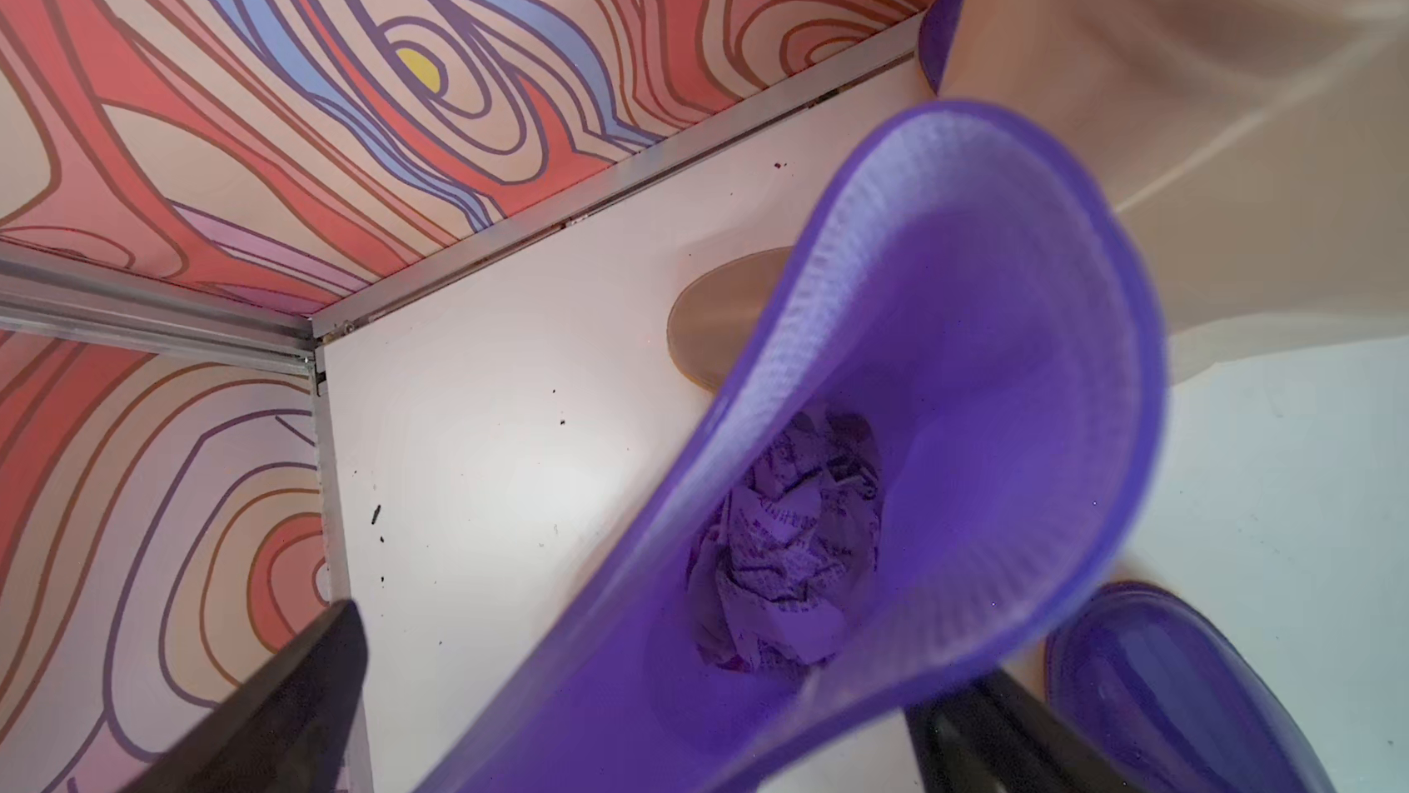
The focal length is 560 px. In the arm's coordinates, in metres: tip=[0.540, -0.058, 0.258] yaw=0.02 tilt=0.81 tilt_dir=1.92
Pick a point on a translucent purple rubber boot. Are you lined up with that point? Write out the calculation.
Translucent purple rubber boot: at (1153, 686)
Spot straight below the gripper: (767, 537)
Gap right in the picture: about 0.148 m
Gap up in the picture: about -0.048 m
Picture right, in the arm's axes = (cos(yaw), sin(yaw)) = (cos(0.02), sin(0.02)) = (1.000, 0.020)
Picture up, in the arm's axes = (-sin(yaw), cos(yaw)) = (-0.020, 1.000)
Move = gap right * picture right + gap up * picture up = 0.148 * (1.000, 0.020) + (-0.048) * (-0.020, 1.000) = (0.149, -0.045) m
Target = tip + move = (0.540, -0.058) + (0.149, -0.045) = (0.689, -0.103) m
Distance to move = sqrt(0.149^2 + (-0.045)^2) = 0.156 m
Lined up (within 0.02 m)? 0.156 >= 0.02, so no
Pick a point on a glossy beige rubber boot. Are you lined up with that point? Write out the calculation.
Glossy beige rubber boot: at (720, 304)
Spot straight below the gripper: (767, 537)
Gap right in the picture: about -0.011 m
Gap up in the picture: about 0.113 m
Picture right, in the arm's axes = (cos(yaw), sin(yaw)) = (cos(0.02), sin(0.02)) = (1.000, 0.020)
Picture up, in the arm's axes = (-sin(yaw), cos(yaw)) = (-0.020, 1.000)
Move = gap right * picture right + gap up * picture up = -0.011 * (1.000, 0.020) + 0.113 * (-0.020, 1.000) = (-0.013, 0.113) m
Target = tip + move = (0.540, -0.058) + (-0.013, 0.113) = (0.527, 0.055) m
Distance to move = sqrt((-0.013)^2 + 0.113^2) = 0.114 m
Lined up (within 0.02 m)? 0.114 >= 0.02, so no
